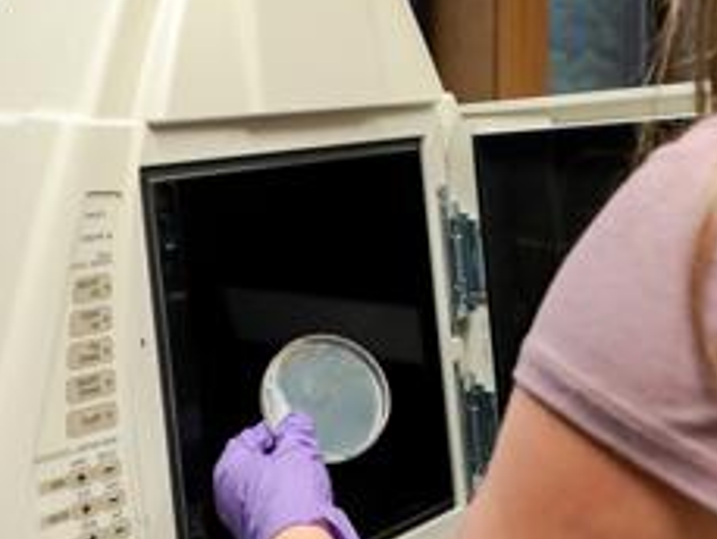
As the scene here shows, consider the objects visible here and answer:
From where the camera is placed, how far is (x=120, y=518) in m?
0.88

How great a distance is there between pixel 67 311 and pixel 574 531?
35cm

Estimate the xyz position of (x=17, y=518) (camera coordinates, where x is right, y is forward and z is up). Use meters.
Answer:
(-0.18, 0.83, -0.13)

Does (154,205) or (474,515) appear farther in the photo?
(154,205)

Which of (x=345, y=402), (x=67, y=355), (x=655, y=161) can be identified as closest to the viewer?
(x=655, y=161)

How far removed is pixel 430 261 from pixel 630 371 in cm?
51

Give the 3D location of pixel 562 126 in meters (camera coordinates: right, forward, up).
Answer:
(0.18, 1.25, 0.12)

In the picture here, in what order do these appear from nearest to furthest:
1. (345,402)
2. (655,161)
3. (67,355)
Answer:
(655,161), (67,355), (345,402)

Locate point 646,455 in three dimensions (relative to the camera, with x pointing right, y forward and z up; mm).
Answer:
(124, 623, -80)

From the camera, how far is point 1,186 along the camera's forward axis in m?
0.88

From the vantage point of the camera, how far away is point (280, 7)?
99cm

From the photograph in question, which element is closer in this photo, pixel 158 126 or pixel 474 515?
pixel 474 515

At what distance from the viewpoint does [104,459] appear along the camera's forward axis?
34.2 inches

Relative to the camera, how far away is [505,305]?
47.5 inches

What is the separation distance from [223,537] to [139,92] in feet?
0.93

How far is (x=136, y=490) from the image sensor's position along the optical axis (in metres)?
0.89

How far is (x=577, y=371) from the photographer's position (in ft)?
2.08

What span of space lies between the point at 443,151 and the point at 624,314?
0.52 meters

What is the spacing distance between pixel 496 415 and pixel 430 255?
15cm

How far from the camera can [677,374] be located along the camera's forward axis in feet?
2.03

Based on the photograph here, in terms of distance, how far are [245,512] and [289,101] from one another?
0.90 feet

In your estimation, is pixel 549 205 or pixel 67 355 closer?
pixel 67 355

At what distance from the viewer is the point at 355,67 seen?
3.45ft
